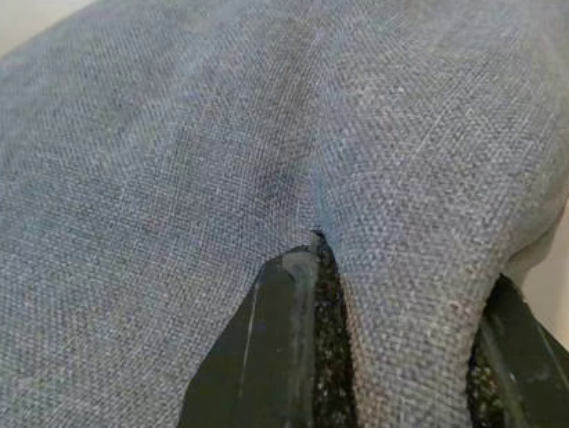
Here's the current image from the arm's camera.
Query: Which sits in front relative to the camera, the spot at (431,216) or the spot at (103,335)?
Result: Of the spot at (431,216) and the spot at (103,335), the one in front from the camera's view is the spot at (431,216).
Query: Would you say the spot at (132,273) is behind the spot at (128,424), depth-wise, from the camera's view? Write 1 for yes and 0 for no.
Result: 1
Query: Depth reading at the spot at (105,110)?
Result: The spot at (105,110) lies at roughly 13.7 centimetres from the camera.
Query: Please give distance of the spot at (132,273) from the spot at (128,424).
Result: The distance separating the spot at (132,273) and the spot at (128,424) is roughly 3.1 centimetres.
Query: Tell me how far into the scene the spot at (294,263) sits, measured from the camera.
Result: Looking through the camera, the spot at (294,263) is about 8.0 centimetres away.
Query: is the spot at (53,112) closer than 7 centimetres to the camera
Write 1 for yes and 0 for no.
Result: 0
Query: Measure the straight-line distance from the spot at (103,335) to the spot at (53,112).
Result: The 3D distance between the spot at (103,335) and the spot at (53,112) comes to 6.6 centimetres.
